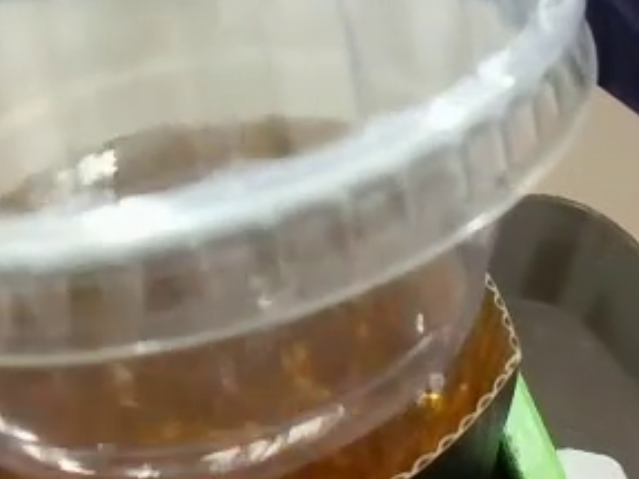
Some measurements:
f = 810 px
(1) The spot at pixel (x=450, y=477) closer than 20 centimetres to the lens? Return a boolean.
Solution: true
(2) The spot at pixel (x=76, y=426) from the spot at pixel (x=99, y=339), distance? [centimetres]
Solution: 1.9
(3) Guess how far the spot at pixel (x=214, y=277) is from the lens. [centimetres]
Solution: 6.7
(4) Determine the distance from the spot at pixel (x=628, y=123) to the spot at pixel (x=214, y=277). [centimetres]
Solution: 32.1
(5) What is the depth value of the spot at pixel (x=99, y=339)? [centimetres]
Solution: 6.8
(6) how far away is the spot at pixel (x=237, y=228) from the camera in this shot
[centimetres]
Solution: 6.6
(7) What's the camera's distance to the spot at pixel (x=76, y=426)? [centimetres]
Solution: 8.2
